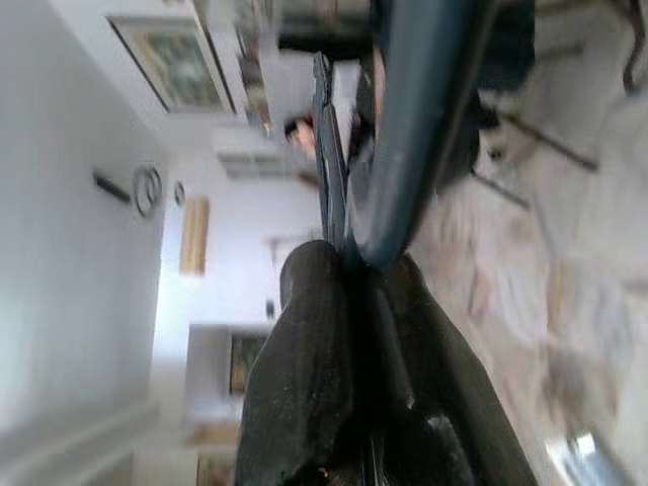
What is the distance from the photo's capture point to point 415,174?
64 mm

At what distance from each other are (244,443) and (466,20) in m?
0.064

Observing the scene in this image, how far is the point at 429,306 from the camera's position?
2.66 inches

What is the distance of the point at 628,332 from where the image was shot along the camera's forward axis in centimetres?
91.6

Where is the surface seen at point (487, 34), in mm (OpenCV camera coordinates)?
(21, -26, 53)

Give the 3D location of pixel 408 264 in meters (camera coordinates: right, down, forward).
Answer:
(0.016, 0.005, 0.076)

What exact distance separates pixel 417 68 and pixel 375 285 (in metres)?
0.035

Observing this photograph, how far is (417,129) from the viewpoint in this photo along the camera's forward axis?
0.197 feet

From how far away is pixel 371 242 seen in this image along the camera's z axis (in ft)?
0.222

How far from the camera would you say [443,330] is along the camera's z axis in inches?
2.52

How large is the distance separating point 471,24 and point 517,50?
2.945 feet

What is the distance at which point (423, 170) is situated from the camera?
64 mm

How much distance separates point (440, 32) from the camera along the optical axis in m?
0.051

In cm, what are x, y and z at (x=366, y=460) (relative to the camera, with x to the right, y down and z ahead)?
(0.6, 3.2, 5.9)

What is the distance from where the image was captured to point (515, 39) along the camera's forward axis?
0.793 m
